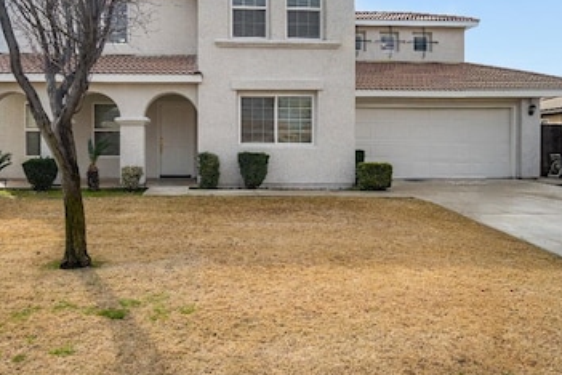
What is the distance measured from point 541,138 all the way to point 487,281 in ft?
55.7

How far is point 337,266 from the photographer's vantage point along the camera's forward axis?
6.95m

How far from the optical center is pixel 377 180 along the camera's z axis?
1544cm

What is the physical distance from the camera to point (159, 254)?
736 cm

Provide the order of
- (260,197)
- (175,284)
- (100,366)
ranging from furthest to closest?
(260,197), (175,284), (100,366)

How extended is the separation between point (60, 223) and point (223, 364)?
6.79 m

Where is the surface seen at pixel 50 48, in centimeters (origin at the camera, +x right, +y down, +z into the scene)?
(-310, -186, 647)

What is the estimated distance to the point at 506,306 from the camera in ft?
18.2

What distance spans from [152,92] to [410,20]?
12.2 metres

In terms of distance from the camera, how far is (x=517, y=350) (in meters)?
4.47

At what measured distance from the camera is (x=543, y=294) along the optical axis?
6.06 metres

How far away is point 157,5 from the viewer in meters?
16.3

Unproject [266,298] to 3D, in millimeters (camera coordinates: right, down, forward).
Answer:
(-172, 1172, 5510)

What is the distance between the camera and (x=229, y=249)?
7785 millimetres

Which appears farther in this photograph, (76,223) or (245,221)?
(245,221)

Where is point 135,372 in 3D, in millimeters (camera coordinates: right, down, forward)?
(-1079, 1353, 3740)

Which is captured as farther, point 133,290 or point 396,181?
point 396,181

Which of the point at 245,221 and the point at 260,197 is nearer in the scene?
the point at 245,221

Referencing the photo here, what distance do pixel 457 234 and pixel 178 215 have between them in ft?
17.7

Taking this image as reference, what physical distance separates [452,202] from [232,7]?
8.32 meters

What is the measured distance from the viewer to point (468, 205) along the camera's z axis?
12.9 metres

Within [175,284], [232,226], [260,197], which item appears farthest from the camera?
[260,197]

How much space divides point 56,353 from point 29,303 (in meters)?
1.35
